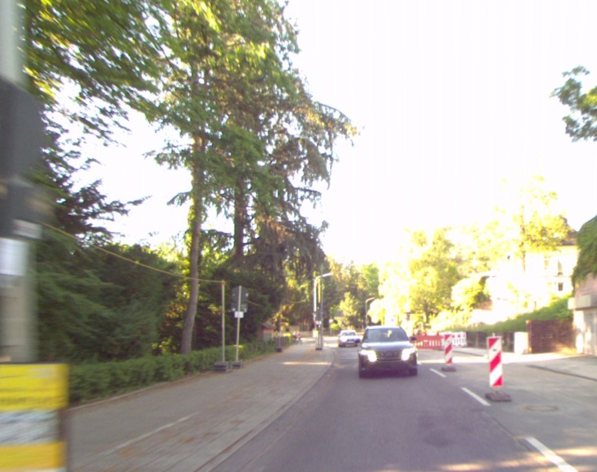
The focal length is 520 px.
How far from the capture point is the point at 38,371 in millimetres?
10827

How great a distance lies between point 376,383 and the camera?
14718mm

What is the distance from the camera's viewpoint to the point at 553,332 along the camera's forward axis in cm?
2329

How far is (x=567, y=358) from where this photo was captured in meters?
20.0

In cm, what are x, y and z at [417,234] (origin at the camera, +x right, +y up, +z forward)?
(1458, 23, 6178)

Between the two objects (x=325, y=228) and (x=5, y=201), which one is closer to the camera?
(x=5, y=201)

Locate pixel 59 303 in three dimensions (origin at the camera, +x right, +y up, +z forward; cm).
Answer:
(-431, -137, 1096)

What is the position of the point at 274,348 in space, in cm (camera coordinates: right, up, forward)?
(-113, -651, 3028)

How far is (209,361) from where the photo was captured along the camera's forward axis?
17.8m

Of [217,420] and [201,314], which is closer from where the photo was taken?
[217,420]

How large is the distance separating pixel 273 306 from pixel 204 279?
257 inches

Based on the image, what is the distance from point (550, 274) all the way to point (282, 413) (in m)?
55.5

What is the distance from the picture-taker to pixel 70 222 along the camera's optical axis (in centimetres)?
1768

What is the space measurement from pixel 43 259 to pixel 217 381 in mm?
5416

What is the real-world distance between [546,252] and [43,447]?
6176cm

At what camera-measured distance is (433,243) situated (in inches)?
2397

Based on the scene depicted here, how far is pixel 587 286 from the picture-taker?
69.4 ft

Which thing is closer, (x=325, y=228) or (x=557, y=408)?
(x=557, y=408)

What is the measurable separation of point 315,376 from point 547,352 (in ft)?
43.5

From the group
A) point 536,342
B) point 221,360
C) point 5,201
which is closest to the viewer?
point 5,201

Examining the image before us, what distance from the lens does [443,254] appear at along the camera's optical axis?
6082 cm

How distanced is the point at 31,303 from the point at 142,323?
4.93m

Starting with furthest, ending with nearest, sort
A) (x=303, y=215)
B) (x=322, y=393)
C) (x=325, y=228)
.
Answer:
(x=303, y=215) → (x=325, y=228) → (x=322, y=393)
